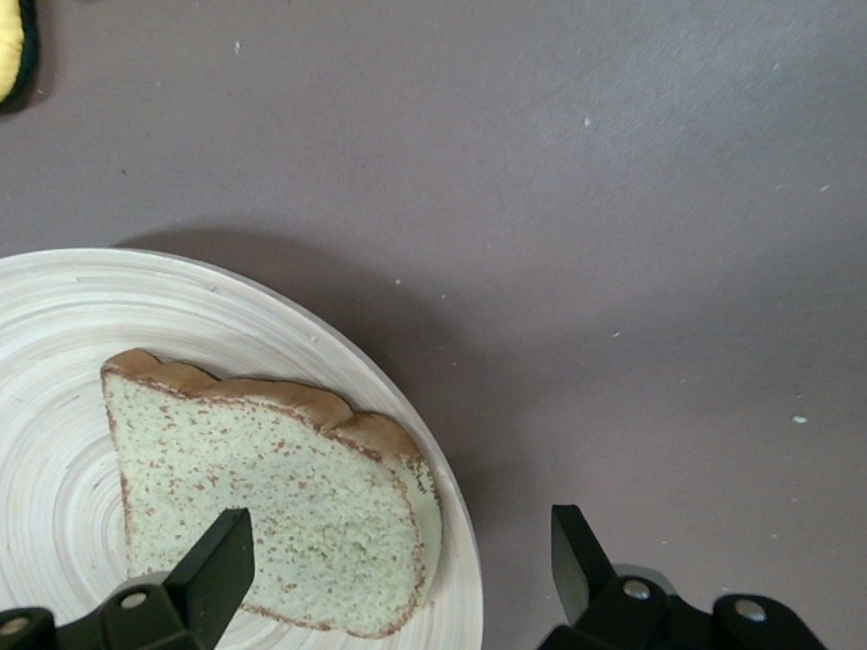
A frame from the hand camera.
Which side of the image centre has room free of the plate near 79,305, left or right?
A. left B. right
B
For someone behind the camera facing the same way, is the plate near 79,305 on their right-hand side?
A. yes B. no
B
